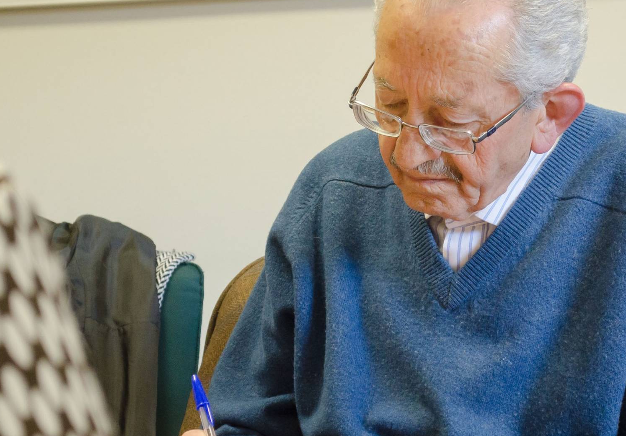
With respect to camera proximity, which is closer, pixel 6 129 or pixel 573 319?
pixel 573 319

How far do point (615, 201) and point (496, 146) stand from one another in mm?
175

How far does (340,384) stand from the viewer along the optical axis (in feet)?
3.71

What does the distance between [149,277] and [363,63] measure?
2.21ft

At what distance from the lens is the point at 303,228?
4.06ft

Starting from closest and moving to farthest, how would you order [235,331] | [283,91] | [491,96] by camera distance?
[491,96]
[235,331]
[283,91]

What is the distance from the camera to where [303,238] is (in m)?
1.23

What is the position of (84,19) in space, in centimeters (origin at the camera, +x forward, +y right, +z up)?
(195, -55, 47)

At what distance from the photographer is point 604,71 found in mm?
1695

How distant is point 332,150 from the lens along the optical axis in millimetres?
1319

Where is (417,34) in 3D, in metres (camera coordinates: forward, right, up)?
(1.00, 0.13, 0.22)

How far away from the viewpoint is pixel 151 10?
1.91 m

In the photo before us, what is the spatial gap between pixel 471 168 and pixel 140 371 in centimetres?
77

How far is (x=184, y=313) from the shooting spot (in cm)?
155

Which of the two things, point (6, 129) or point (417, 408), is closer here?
point (417, 408)

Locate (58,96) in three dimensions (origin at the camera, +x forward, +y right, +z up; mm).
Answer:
(2007, -631, 301)

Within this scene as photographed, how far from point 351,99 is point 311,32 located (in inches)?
27.7

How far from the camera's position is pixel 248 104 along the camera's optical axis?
1887 mm

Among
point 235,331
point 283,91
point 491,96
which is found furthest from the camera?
point 283,91

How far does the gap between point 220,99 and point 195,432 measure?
102 cm

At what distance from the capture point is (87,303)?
60.8 inches

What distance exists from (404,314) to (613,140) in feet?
1.20

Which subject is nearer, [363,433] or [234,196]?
[363,433]
